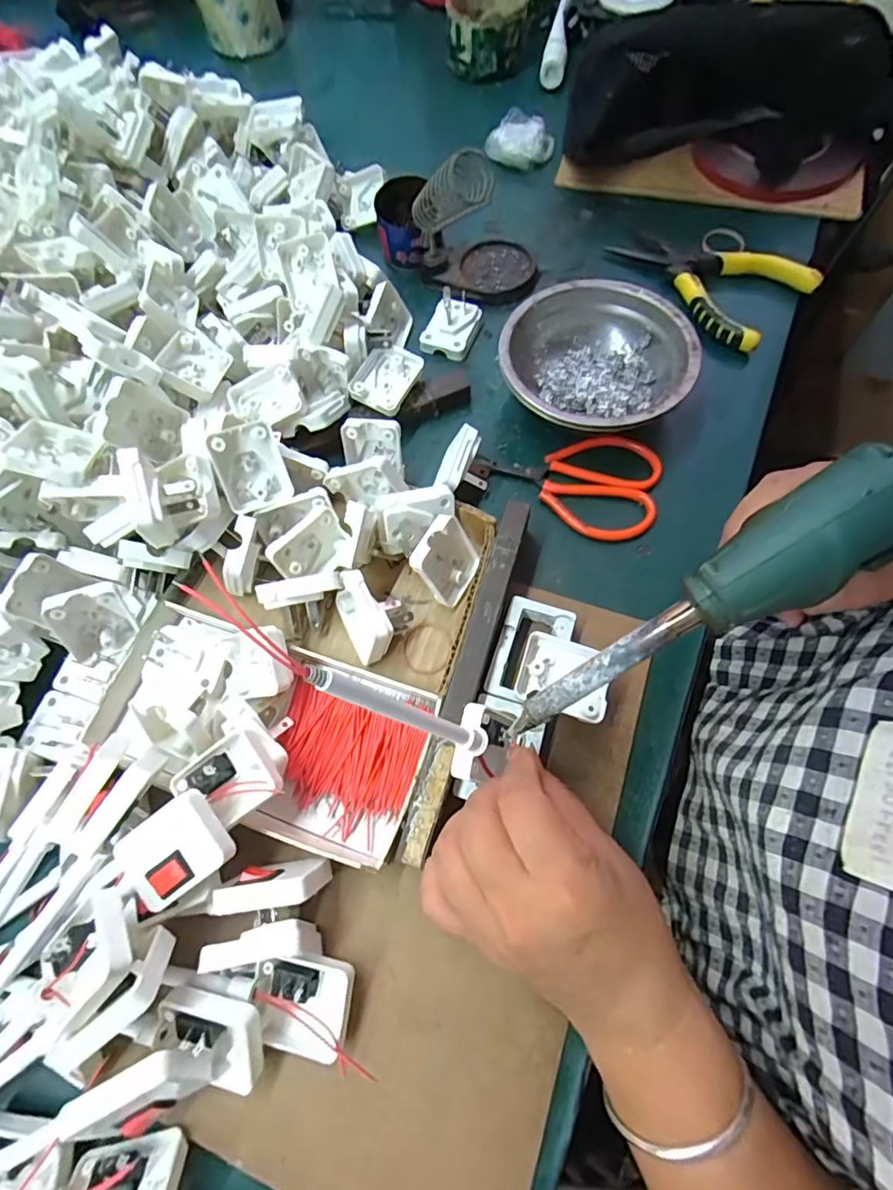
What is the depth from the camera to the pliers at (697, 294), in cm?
42.1
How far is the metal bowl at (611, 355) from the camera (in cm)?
37.2
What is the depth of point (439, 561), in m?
0.307
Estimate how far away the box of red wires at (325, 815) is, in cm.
29.1
